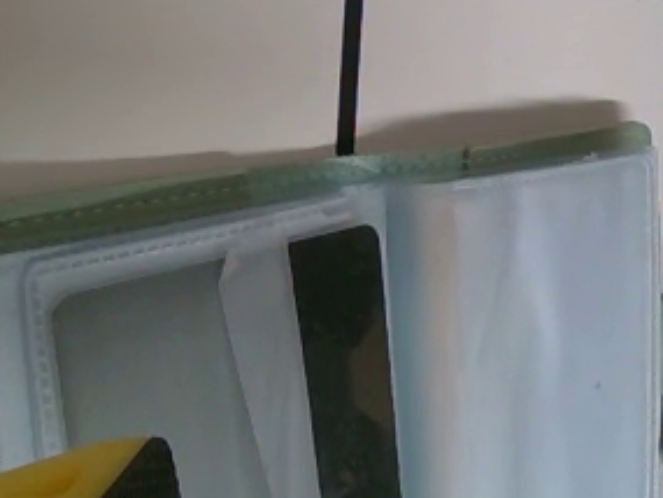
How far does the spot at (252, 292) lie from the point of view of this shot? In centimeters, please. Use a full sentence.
The spot at (252, 292) sits 14.5 centimeters from the camera.
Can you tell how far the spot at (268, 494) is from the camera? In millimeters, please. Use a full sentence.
From the lens, the spot at (268, 494) is about 152 millimeters away.
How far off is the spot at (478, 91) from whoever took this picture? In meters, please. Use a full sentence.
The spot at (478, 91) is at a depth of 0.178 meters.
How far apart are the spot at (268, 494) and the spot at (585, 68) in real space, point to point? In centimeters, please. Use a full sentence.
The straight-line distance between the spot at (268, 494) and the spot at (585, 68) is 11.0 centimeters.
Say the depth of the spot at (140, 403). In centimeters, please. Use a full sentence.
Looking through the camera, the spot at (140, 403) is about 13.8 centimeters away.
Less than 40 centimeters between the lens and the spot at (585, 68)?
yes
